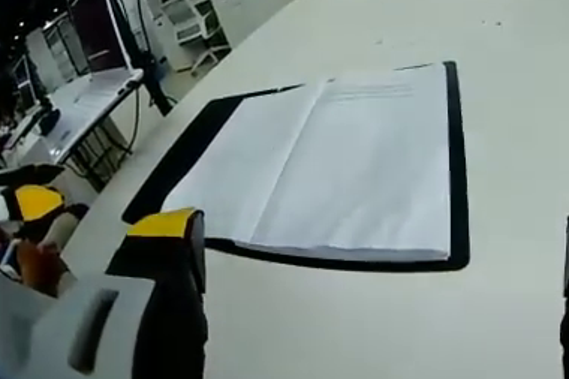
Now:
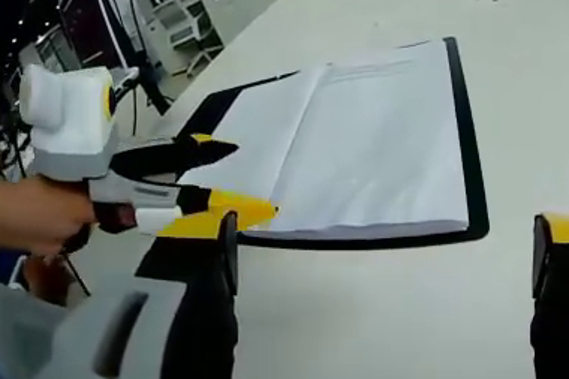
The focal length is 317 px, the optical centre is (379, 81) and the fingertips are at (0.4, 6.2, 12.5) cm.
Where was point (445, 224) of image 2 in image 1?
[428, 253]
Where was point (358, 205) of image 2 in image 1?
[346, 229]
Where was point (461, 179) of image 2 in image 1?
[447, 208]
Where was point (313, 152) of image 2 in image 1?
[308, 170]
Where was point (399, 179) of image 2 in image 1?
[387, 206]
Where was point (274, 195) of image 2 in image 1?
[268, 210]
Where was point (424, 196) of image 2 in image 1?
[410, 225]
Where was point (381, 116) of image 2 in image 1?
[376, 139]
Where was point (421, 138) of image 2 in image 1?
[412, 166]
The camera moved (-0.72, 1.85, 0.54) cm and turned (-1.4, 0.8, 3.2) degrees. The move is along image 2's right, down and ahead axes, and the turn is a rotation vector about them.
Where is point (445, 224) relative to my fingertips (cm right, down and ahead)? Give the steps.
Match in image 1: (428, 253)
Lens distortion: too large to triangulate
Depth by eye: about 21.6 cm
Right of the camera: about 5.0 cm
Down from the camera: about 10.7 cm
From the fingertips = (right, down, depth) - fingertips = (5.0, 10.7, 21.6) - (0.4, 6.2, 12.5) = (4.6, 4.5, 9.1) cm
Between the fingers? no
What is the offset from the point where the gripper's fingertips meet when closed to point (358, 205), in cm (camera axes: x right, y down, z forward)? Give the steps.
Match in image 1: (346, 229)
Lens distortion: too large to triangulate
Depth by eye: about 24.9 cm
Right of the camera: about -1.7 cm
Down from the camera: about 10.3 cm
From the fingertips = (right, down, depth) - fingertips = (-1.7, 10.3, 24.9) - (0.4, 6.2, 12.5) = (-2.1, 4.1, 12.4) cm
Between the fingers? no
